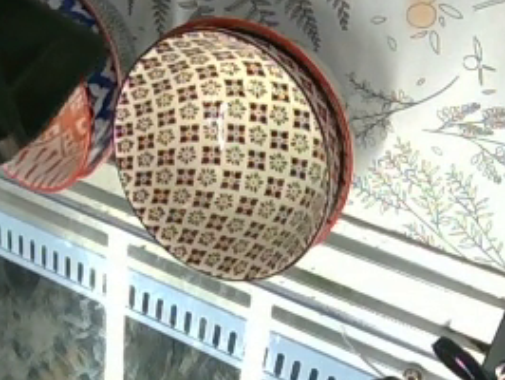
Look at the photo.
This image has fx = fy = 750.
* **grip width for the brown-flowered bowl at (232, 168):** 115 millimeters
* **the brown-flowered bowl at (232, 168) camera distance:** 327 millimeters
